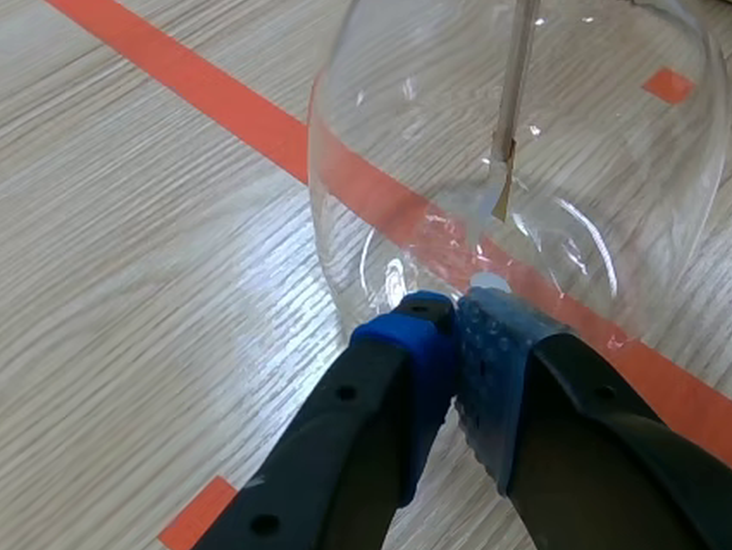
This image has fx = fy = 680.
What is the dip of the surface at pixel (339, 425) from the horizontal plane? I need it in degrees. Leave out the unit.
35

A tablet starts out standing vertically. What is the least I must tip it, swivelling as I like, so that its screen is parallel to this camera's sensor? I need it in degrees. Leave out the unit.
53

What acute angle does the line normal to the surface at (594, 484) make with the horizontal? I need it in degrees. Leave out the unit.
12

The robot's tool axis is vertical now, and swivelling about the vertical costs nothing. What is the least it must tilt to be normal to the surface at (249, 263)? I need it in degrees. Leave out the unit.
0

